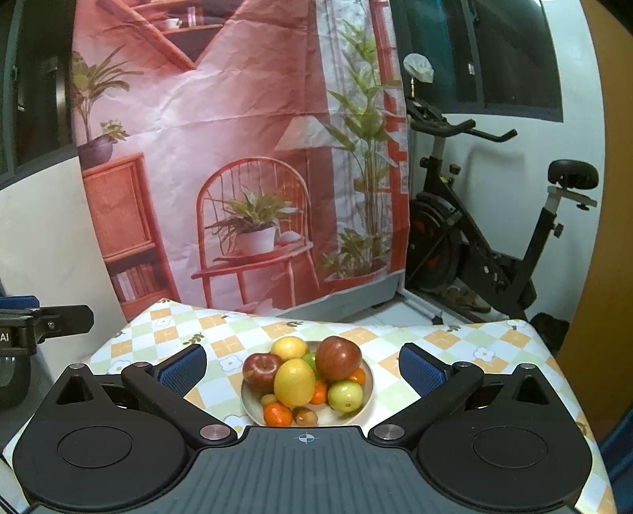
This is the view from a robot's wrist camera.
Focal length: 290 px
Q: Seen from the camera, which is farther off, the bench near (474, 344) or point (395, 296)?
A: My answer is point (395, 296).
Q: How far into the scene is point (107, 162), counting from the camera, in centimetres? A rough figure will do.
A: Maybe 68cm.
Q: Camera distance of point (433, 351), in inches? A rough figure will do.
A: The depth is 18in.
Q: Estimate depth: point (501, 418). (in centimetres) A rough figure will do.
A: Its depth is about 5cm.
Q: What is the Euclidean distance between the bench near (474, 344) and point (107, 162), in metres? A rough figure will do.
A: Approximately 1.02m.
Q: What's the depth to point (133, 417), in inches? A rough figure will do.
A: About 2in.
